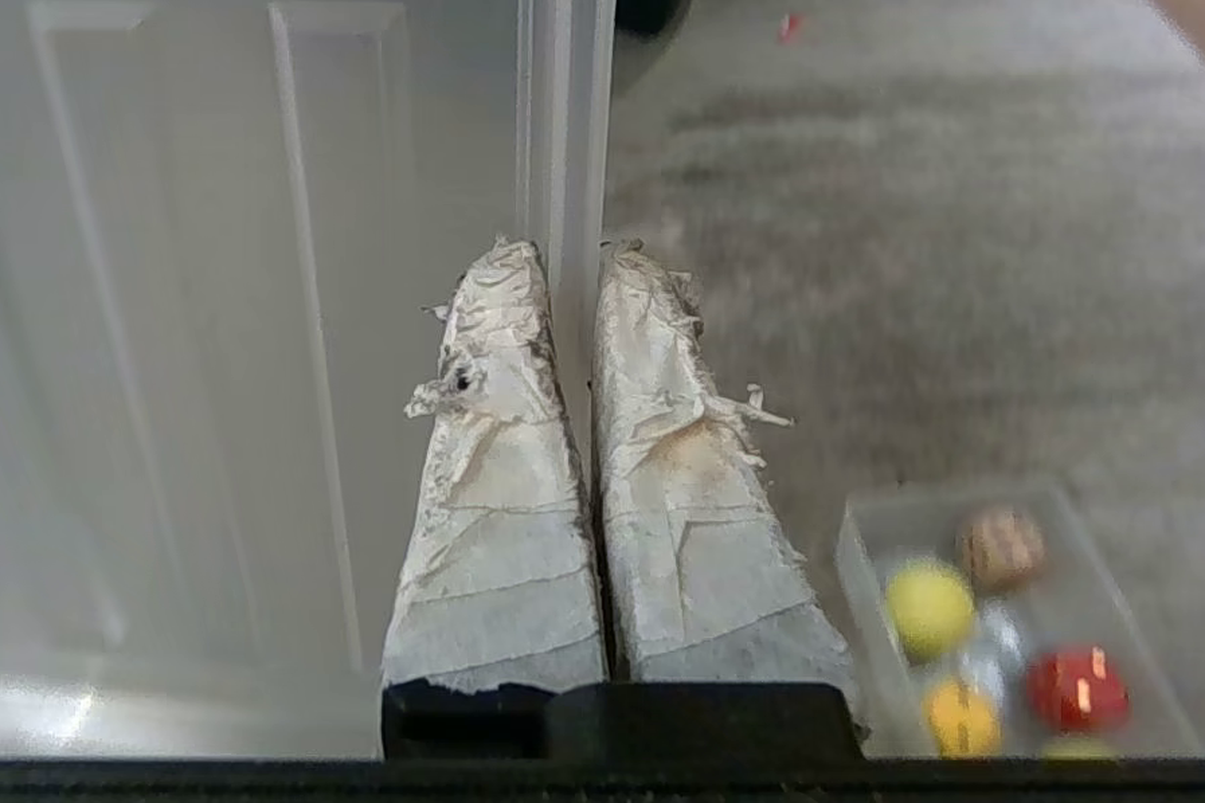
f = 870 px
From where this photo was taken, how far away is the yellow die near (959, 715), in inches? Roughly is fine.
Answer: 24
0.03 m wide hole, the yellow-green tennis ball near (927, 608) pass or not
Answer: no
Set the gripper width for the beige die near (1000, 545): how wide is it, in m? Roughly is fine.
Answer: 0.06
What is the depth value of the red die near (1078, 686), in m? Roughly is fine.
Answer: 0.62
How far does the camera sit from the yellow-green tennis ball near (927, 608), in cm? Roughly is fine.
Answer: 65
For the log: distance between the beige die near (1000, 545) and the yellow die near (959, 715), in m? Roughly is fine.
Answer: 0.15
